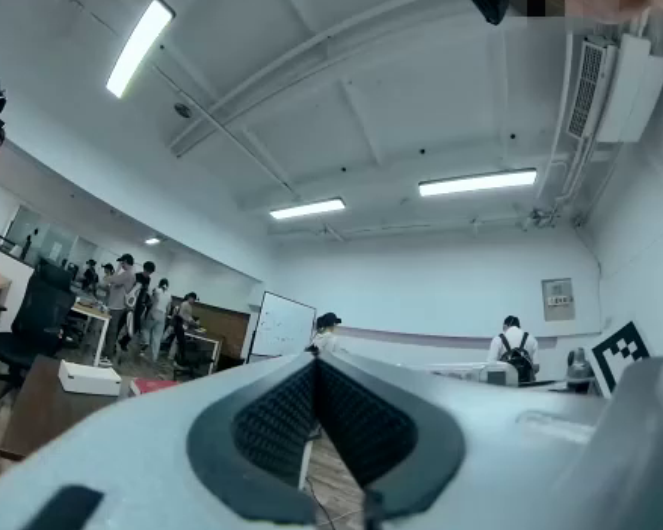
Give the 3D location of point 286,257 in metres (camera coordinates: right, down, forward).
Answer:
(-0.978, -0.159, 4.846)

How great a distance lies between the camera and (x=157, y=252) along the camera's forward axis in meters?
5.278

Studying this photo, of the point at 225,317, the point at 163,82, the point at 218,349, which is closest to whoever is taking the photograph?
the point at 163,82

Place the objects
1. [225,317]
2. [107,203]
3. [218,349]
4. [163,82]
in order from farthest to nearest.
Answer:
[225,317]
[218,349]
[107,203]
[163,82]

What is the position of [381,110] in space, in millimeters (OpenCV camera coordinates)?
(562, -1619, 2093)

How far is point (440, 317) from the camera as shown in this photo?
3.152 metres

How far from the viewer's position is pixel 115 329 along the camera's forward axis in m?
2.575

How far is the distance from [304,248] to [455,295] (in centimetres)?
294.0

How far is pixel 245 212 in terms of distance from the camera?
4068mm

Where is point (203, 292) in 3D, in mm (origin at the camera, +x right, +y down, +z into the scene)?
(-3589, 820, 5808)

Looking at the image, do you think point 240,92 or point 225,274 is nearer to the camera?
point 240,92

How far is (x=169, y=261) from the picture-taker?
18.094ft

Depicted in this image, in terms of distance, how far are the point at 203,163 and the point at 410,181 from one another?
328.3cm

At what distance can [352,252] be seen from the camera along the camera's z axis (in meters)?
4.143

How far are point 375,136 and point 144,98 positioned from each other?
316.2cm

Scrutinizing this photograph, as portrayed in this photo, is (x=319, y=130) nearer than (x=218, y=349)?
Yes

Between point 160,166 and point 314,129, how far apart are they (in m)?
2.442

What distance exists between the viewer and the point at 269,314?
10.393 feet

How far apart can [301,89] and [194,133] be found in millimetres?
1841

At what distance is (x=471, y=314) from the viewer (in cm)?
296.7

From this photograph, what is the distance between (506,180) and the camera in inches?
72.49

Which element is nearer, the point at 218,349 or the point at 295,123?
the point at 295,123

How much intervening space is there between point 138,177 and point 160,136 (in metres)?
0.785
